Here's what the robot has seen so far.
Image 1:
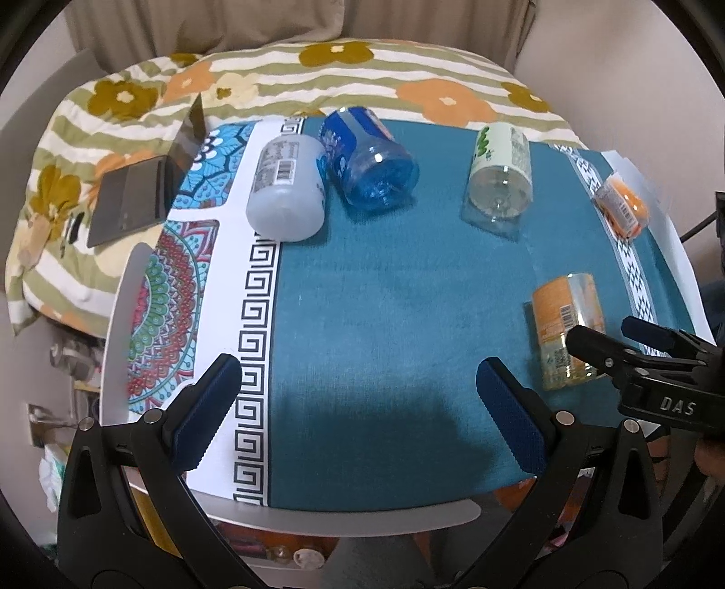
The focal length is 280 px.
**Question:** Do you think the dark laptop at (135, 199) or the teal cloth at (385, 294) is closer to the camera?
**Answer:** the teal cloth

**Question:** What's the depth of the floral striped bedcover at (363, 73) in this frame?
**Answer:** 69.2 cm

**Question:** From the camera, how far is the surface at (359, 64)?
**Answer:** 71.2 cm

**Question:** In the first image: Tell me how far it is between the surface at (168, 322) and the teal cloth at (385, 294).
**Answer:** 18.0 cm

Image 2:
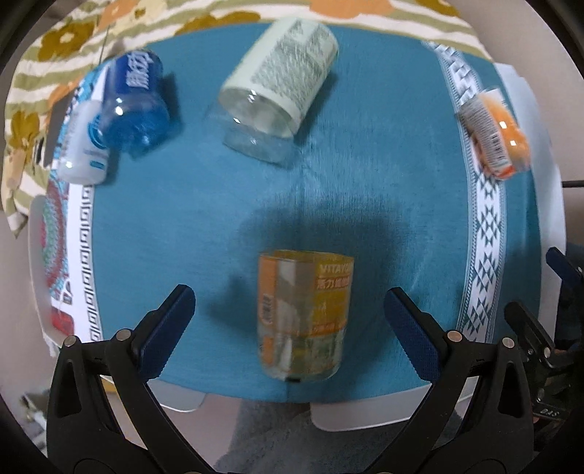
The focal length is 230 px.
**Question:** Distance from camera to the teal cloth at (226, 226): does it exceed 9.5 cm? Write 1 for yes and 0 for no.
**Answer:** 1

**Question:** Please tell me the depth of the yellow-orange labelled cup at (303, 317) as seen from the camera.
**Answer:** 11.0 cm

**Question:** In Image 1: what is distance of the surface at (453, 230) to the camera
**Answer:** 23.9 cm

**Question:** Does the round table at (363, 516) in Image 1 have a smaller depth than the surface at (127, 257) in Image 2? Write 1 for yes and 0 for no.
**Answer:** 1

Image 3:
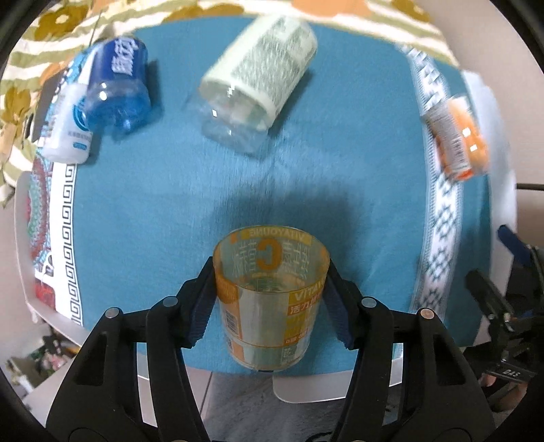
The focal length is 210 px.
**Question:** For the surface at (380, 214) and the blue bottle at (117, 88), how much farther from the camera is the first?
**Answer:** 6.2 cm

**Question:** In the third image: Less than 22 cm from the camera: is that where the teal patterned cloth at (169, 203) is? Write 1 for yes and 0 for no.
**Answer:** 1

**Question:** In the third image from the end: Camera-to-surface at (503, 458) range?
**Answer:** 15.5 cm

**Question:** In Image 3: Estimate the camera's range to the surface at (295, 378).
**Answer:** 16.8 cm

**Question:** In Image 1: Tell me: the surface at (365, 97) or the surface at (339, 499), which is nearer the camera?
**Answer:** the surface at (339, 499)

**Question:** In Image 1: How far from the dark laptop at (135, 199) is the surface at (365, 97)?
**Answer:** 63.2 cm

